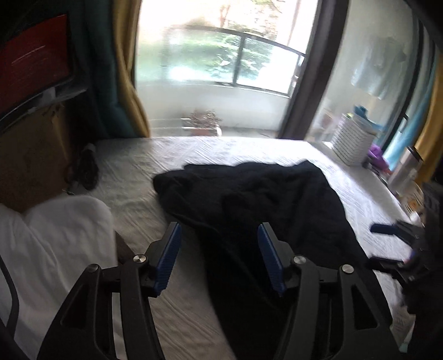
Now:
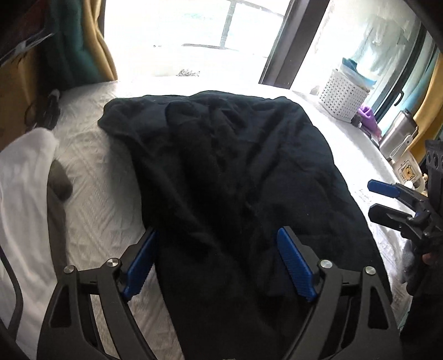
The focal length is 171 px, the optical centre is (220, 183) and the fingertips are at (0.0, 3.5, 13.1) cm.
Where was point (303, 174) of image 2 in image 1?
[325, 242]
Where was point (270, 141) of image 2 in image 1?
[299, 213]
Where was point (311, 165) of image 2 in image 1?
[331, 232]
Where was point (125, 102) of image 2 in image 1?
[178, 180]
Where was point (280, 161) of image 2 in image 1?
[308, 234]
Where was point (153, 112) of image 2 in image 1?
[204, 193]
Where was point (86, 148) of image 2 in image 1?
[141, 220]
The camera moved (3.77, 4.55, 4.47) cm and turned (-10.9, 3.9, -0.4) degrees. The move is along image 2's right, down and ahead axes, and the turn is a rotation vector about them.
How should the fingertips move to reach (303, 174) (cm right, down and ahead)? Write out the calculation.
Match in image 1: (325, 242)
Lens distortion: too large to triangulate
Depth: about 14.6 cm
Right of the camera: about 7.8 cm
Down from the camera: about -0.8 cm
From the fingertips = (right, down, depth) - fingertips = (7.8, -0.8, 14.6) - (0.0, 3.5, 13.1) = (7.8, -4.3, 1.5) cm
Would closing now pinch that exact spot? no
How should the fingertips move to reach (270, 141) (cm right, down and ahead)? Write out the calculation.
Match in image 1: (299, 213)
Lens distortion: too large to triangulate
Depth: about 17.1 cm
Right of the camera: about 5.3 cm
Down from the camera: about -4.4 cm
From the fingertips = (right, down, depth) - fingertips = (5.3, -4.4, 17.1) - (0.0, 3.5, 13.1) = (5.3, -7.9, 4.0) cm
Would closing now pinch that exact spot? no
